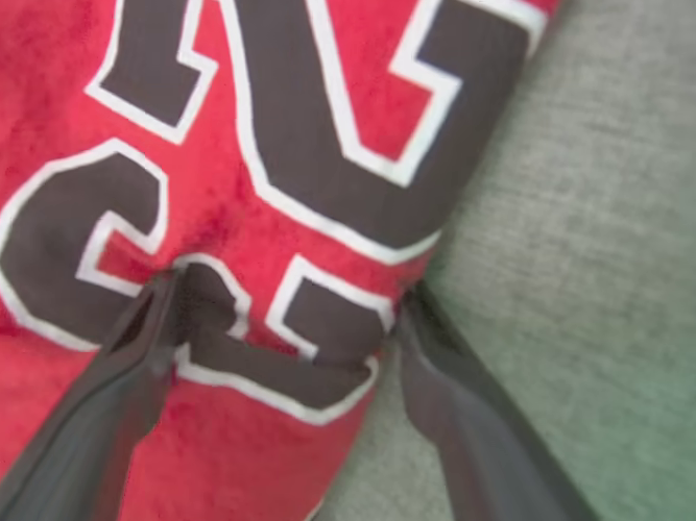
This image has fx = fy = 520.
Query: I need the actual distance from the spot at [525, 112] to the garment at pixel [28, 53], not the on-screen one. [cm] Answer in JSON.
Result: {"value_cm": 9.9}
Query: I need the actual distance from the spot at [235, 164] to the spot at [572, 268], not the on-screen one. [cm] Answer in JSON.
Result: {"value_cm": 5.7}
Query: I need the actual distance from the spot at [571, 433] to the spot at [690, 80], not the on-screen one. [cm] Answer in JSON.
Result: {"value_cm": 5.5}
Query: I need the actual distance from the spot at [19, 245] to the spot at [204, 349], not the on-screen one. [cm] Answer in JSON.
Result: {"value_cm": 4.6}
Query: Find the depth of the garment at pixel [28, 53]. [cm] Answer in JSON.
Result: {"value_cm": 10.0}
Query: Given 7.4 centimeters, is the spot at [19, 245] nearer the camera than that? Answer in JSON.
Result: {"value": false}
